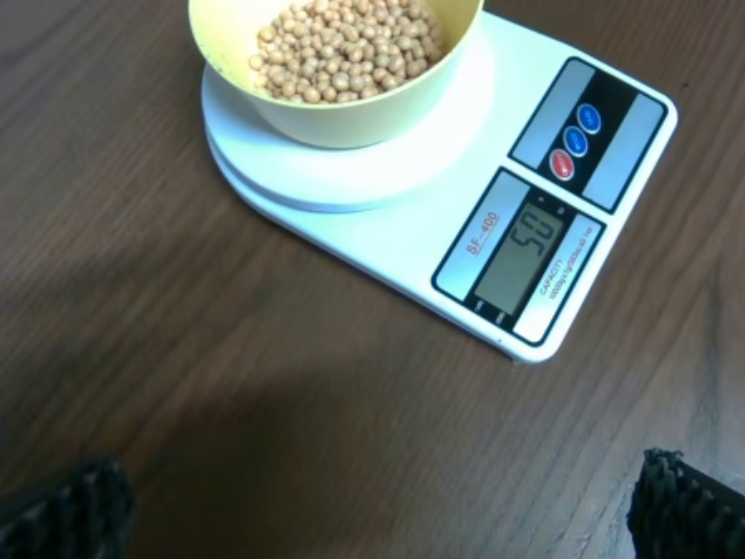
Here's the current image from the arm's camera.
How far is the pale yellow bowl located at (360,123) from me, looking through this camera, in m? A rough figure will do.
Answer: 0.21 m
how far is the pale yellow bowl off the gripper line vertically in the hand cam
[m] A rough figure will do.
Answer: up: 0.04 m
Robot: what's my move to the scale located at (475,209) in my own frame, on all axes, in m? A rough figure will do.
Answer: right: 0.04 m, up: 0.00 m and forward: 0.17 m
What's the approach distance from the fingertips to the display, in m? A rough figure will do.
Answer: 0.16 m
